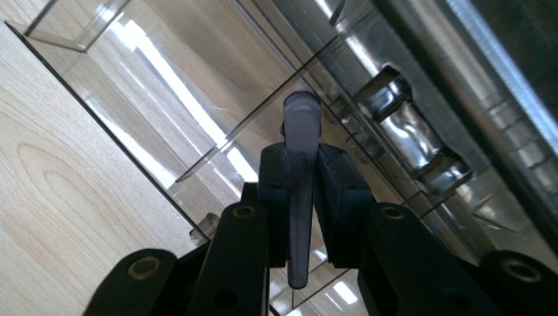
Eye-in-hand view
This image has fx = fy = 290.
Between the surface at x=92, y=165 and the surface at x=36, y=67, how far is it (cm)? Leave out the unit.
6.2

How much distance separates the camera from the surface at x=173, y=159 (cm)? Leave out the unit.
16.3

Quick one: depth of the surface at x=200, y=96 (cm)? Leave out the unit.
15.9

Estimate the camera's range to the surface at x=113, y=154. Use cm. Leave out the unit.
16.4

